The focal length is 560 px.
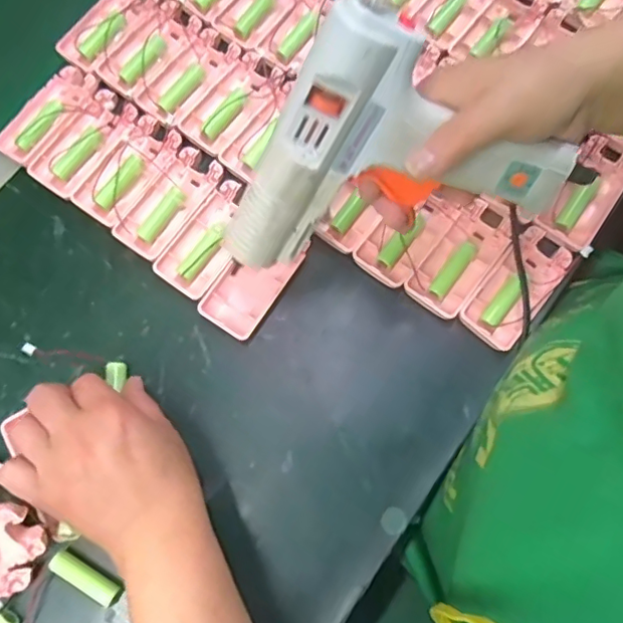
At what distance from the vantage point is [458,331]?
0.421 meters

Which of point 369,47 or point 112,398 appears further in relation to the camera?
point 112,398

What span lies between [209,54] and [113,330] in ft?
0.829

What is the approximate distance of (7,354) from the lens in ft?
1.393

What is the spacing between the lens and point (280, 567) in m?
0.382

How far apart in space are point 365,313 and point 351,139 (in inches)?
6.07

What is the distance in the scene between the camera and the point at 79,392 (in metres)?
0.360

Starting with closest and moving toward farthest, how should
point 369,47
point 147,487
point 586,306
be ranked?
point 369,47 < point 147,487 < point 586,306

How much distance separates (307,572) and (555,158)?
0.304 meters

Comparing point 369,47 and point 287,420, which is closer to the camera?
point 369,47

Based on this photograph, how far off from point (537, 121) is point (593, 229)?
0.597 ft

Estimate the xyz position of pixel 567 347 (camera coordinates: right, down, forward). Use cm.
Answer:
(16.2, 2.3, 35.7)

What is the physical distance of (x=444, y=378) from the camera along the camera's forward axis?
0.414 m

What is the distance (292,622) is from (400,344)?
0.668ft

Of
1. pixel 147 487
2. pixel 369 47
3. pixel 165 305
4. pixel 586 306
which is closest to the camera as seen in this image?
pixel 369 47

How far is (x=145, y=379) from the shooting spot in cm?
42.0

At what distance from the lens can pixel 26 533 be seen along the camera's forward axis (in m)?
0.358

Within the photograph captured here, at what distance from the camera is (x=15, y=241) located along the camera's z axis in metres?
0.447

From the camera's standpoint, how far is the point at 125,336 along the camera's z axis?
0.429 meters

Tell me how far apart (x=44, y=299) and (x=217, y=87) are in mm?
226

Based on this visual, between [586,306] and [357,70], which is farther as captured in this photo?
[586,306]

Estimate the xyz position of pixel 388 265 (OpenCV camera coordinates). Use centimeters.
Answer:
(5.8, -3.5, 42.7)

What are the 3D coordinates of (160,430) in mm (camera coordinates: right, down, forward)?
(-96, 75, 356)
